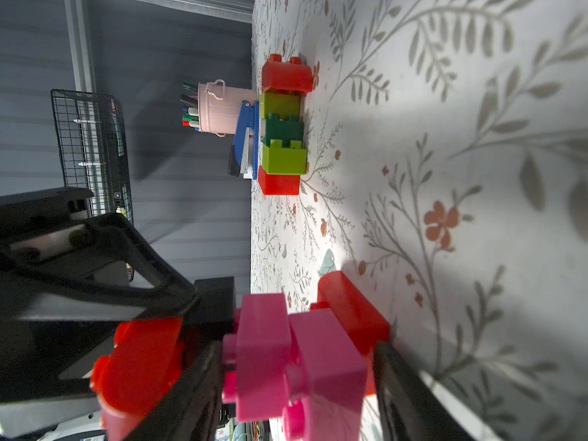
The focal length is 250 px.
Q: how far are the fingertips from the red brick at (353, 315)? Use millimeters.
25 mm.
